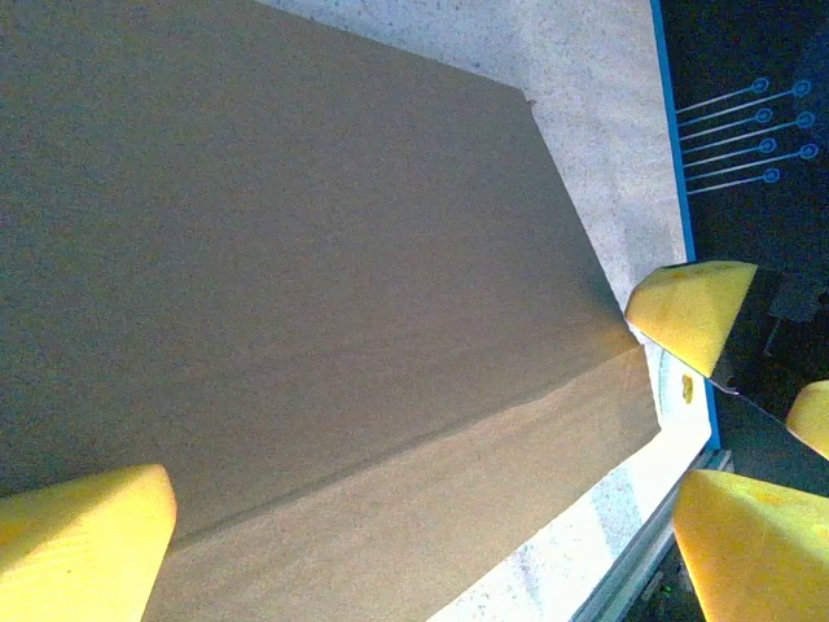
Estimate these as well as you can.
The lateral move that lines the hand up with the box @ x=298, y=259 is 0.036 meters to the left.
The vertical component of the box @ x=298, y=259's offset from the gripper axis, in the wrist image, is 0.020 meters up.
